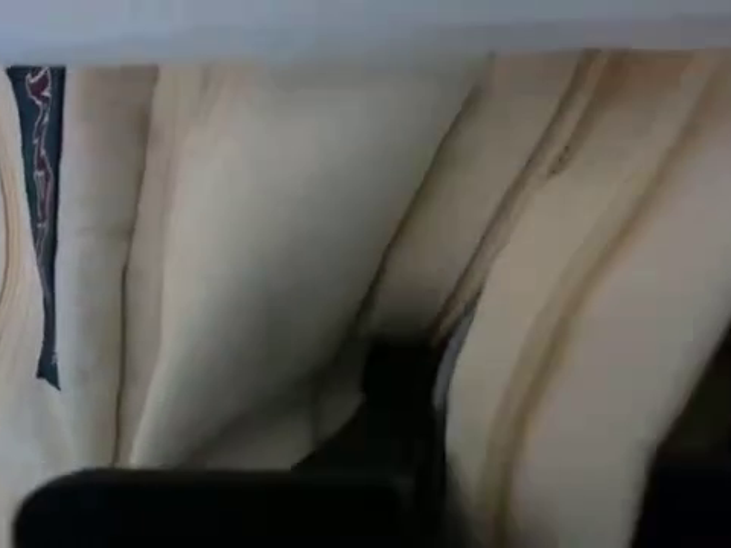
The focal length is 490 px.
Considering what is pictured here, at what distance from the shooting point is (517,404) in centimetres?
6.9

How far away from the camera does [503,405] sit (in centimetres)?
7.0

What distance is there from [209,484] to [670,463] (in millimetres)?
33

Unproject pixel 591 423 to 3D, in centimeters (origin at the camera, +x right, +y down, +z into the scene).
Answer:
(3.0, 2.0, 6.3)

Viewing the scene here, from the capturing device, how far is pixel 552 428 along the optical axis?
0.063 metres

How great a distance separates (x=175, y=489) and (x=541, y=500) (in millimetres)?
42

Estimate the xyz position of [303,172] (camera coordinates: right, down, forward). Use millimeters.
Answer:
(-10, -17, 82)

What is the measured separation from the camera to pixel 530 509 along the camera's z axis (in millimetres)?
59

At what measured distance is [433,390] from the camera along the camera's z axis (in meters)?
0.077

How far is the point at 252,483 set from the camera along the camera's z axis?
0.112 ft

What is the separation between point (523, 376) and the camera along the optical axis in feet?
0.233

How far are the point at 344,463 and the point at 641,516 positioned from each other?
0.104ft

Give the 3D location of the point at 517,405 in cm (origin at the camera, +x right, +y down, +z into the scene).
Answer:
(2.2, 1.9, 6.9)

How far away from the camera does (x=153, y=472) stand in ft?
0.116

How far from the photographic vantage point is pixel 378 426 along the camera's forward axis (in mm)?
66
